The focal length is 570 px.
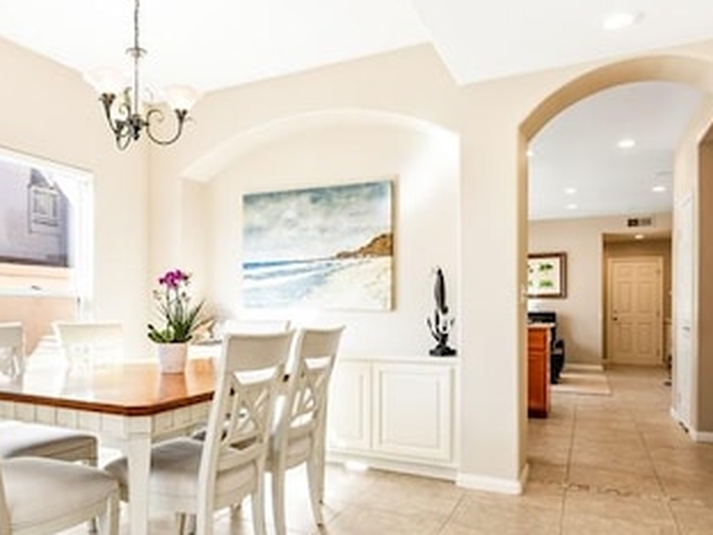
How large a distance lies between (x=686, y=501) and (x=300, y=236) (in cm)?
294

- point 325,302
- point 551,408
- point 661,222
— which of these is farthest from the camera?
point 661,222

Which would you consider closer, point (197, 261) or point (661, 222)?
point (197, 261)

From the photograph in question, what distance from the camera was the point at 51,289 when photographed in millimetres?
3724

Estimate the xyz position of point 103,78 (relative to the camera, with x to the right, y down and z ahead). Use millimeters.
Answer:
(-1129, -826, 2422)

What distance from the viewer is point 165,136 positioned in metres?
4.70

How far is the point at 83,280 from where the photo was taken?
3.99m

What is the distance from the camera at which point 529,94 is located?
3.66 m

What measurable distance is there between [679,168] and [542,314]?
14.4 ft

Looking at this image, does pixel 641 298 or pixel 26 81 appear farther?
pixel 641 298

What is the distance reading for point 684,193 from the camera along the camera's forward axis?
6.03 m

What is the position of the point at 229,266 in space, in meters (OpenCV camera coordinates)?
(-1.11, 0.00, 4.70)

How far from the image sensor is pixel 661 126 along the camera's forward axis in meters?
6.04

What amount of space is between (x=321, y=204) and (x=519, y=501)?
8.08ft

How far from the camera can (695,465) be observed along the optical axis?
4.32 metres

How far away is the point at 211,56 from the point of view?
154 inches

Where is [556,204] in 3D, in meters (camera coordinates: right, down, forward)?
(2.90, -0.90, 9.61)

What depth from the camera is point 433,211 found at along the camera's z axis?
429cm

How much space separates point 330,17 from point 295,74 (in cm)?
84

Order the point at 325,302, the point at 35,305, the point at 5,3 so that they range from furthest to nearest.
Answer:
the point at 325,302
the point at 35,305
the point at 5,3

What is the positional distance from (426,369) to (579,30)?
1998 millimetres

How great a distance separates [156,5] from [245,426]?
247cm

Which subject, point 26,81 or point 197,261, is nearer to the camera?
point 26,81
